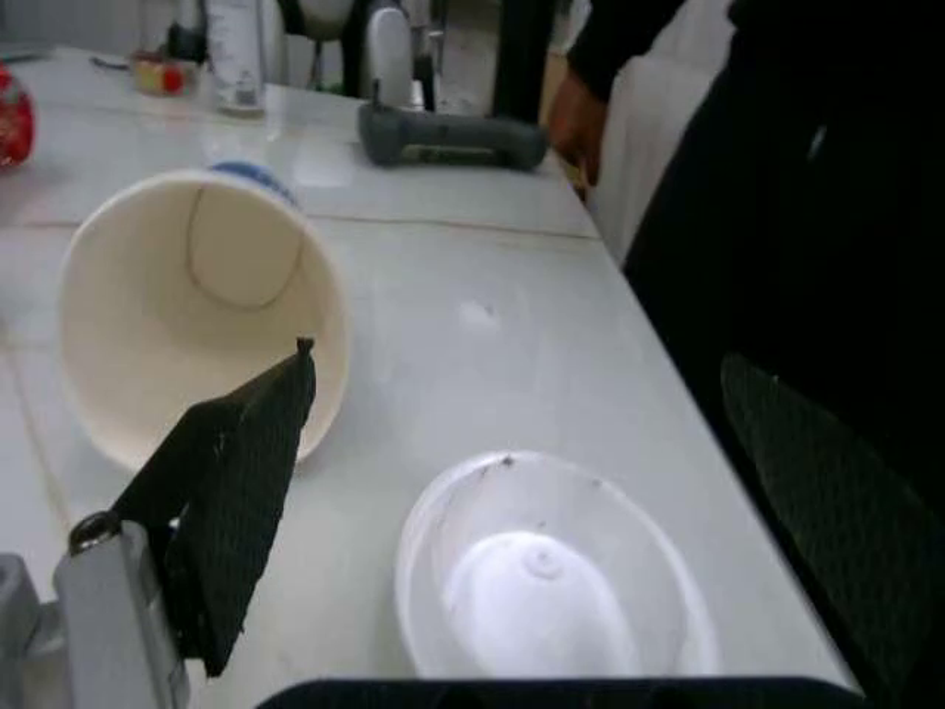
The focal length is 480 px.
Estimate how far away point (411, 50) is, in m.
0.88
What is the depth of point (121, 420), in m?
0.16
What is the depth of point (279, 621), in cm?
14.5
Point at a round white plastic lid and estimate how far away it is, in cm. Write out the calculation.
Location: (554, 584)
Endpoints: (394, 564), (687, 564)
Span in the image = 687 - 394 = 293 px
Actual span ≈ 10.2 cm
Depth = focal length · actual span / span in the image = 480 · 10.2 / 293 = 16.7 cm
